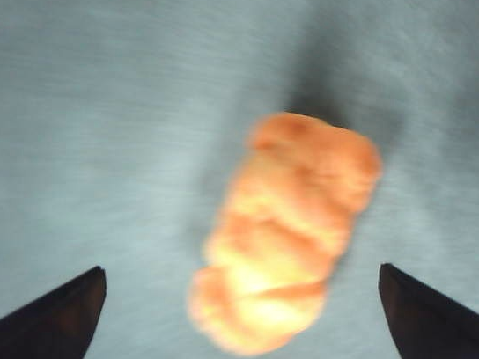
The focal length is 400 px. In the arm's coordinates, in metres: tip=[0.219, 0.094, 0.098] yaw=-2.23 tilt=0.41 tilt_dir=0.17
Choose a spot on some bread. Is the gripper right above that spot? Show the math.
Bread: pixel (283, 231)
Where the gripper would land: (271, 249)
Offset right in the picture ≈ 0.004 m
Offset up in the picture ≈ 0.007 m
Picture right, in the arm's axes = (cos(yaw), sin(yaw)) = (cos(-2.23), sin(-2.23)) = (-0.612, -0.790)
Picture up, in the arm's axes = (-sin(yaw), cos(yaw)) = (0.790, -0.612)
Move = offset right × picture right + offset up × picture up = 0.004 × (-0.612, -0.790) + 0.007 × (0.790, -0.612) = (0.003, -0.007) m
Target = tip + move = (0.219, 0.094) + (0.003, -0.007) = (0.222, 0.087) m
Distance to move = √(0.003² + (-0.007)²) = 0.008 m
Lined up (within 0.02 m)? 0.008 < 0.02, so yes
